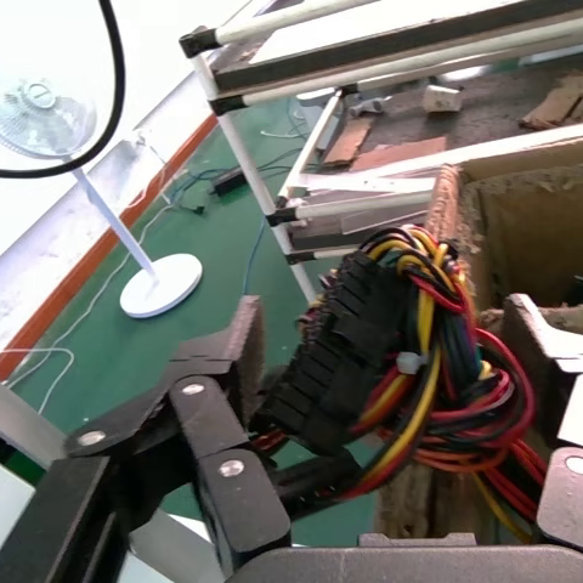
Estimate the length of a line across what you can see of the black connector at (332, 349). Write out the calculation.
True size ≈ 2.0 cm
Endpoints: (304, 336), (380, 371)
Size in the image = √((380 − 304)² + (371 − 336)²) = 84 px
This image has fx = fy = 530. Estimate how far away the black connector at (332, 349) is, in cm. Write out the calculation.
Distance = focal length × true size / size in the image = 530 × 2.0 / 84 = 12.6 cm
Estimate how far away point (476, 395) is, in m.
0.136
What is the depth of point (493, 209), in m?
0.243
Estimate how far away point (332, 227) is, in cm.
116.1
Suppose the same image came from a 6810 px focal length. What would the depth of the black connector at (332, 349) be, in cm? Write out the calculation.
Distance = focal length × true size / size in the image = 6810 × 2.0 / 84 = 162.1 cm
